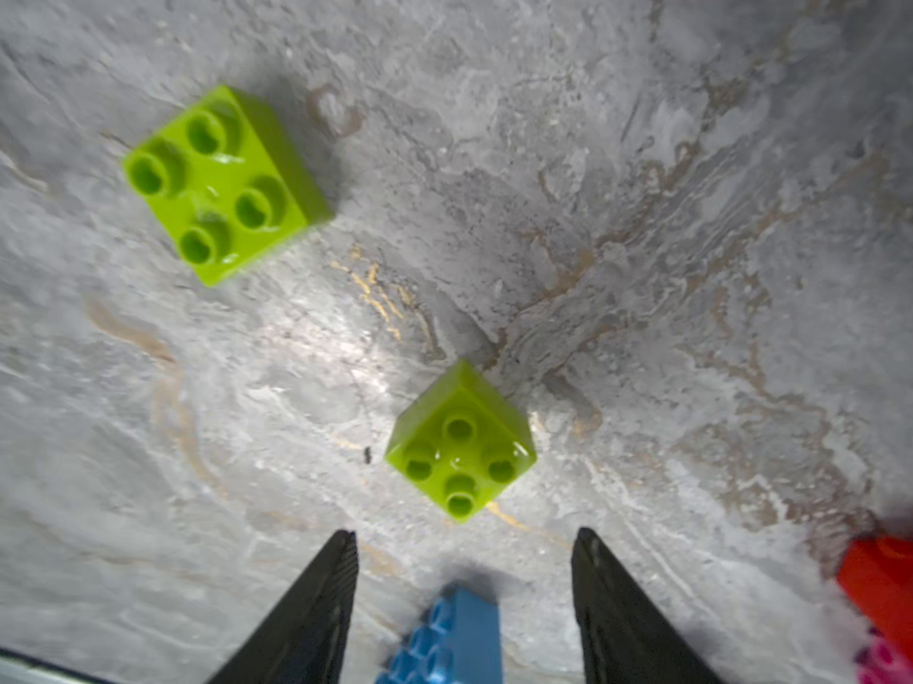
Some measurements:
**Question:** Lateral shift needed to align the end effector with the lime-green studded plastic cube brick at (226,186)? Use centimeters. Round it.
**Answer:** 6 centimeters left

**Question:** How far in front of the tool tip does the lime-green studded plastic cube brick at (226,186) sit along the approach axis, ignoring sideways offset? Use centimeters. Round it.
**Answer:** 3 centimeters

